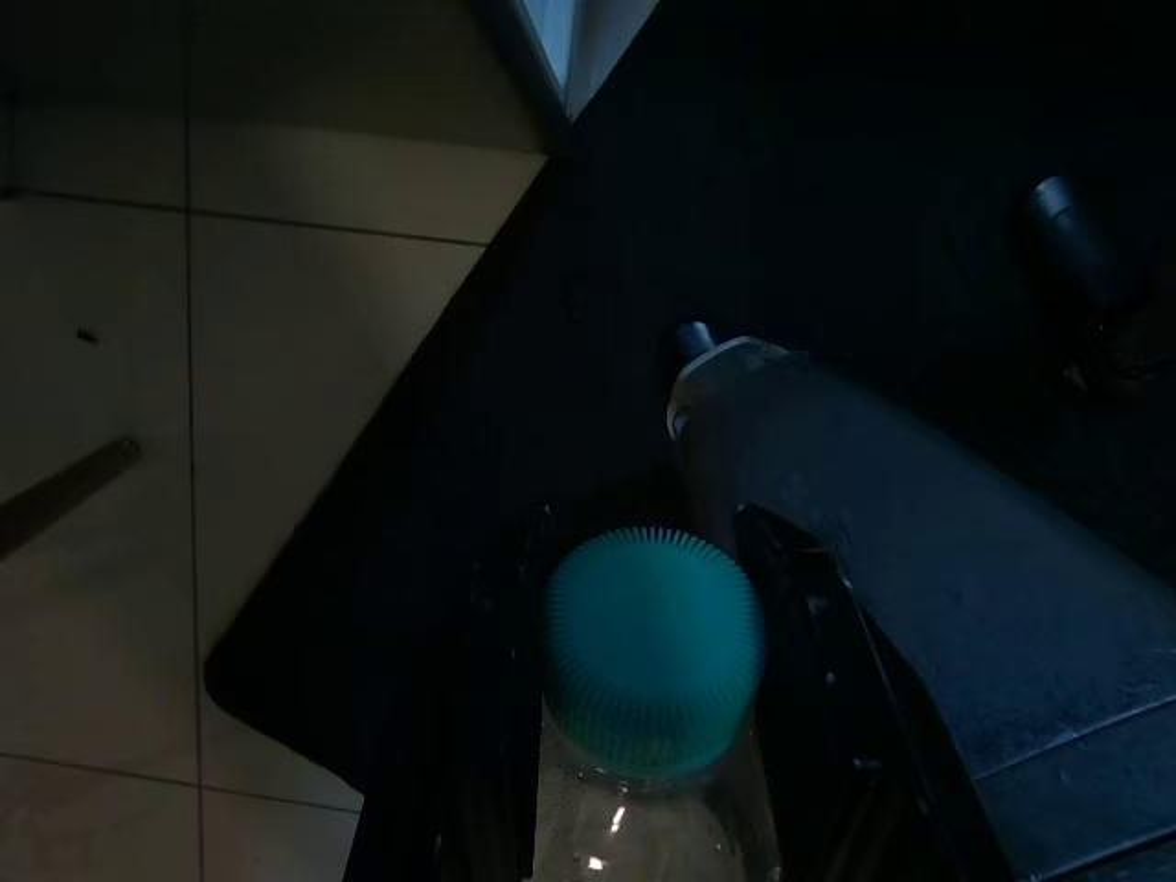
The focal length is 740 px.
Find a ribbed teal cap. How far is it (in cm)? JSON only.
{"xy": [655, 629], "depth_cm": 8.6}
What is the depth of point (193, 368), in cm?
65.2
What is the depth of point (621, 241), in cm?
59.4
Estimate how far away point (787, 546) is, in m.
0.09
